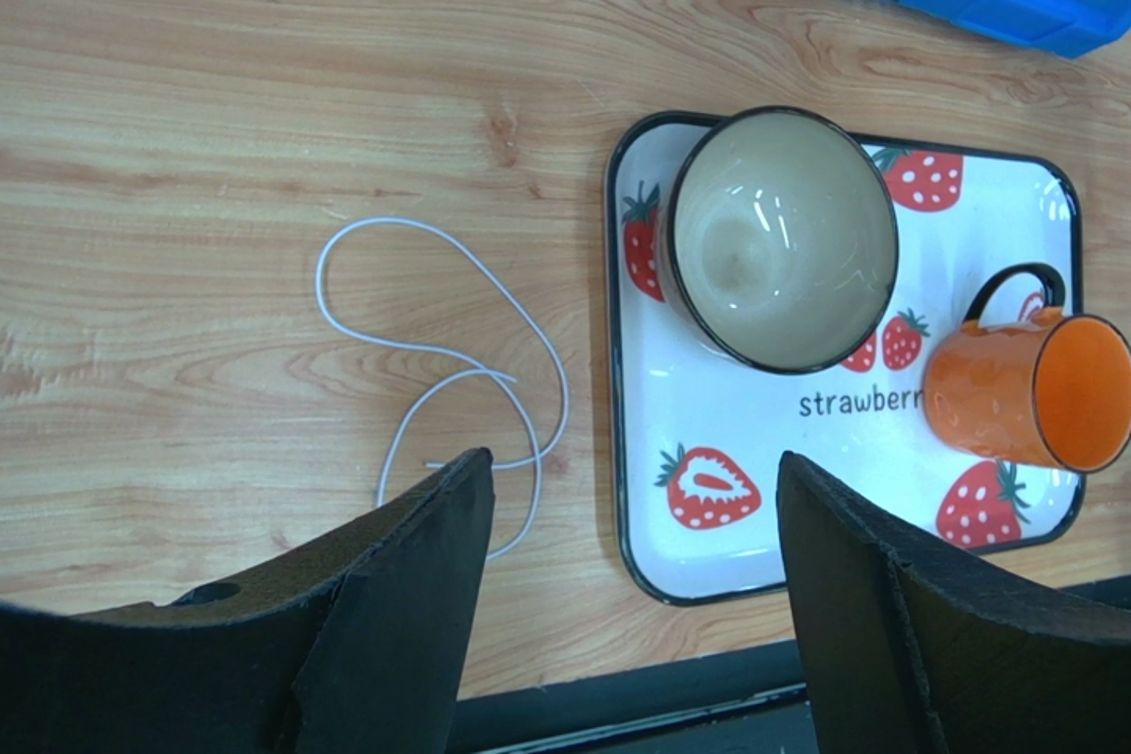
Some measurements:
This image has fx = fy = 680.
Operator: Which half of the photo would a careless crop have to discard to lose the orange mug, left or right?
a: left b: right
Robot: b
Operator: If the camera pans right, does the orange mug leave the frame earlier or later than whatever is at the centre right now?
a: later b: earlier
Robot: a
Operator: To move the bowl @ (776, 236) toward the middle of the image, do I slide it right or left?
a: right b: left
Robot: b
